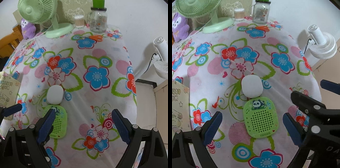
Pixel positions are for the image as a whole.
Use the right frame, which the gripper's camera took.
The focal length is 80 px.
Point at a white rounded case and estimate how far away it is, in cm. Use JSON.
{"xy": [252, 86], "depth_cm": 17.6}
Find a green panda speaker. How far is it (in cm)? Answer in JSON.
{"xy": [261, 118], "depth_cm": 16.3}
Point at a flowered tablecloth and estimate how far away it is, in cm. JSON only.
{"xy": [277, 42], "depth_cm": 25.4}
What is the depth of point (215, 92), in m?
0.182
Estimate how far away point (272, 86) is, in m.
0.195
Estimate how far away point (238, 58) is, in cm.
21.7
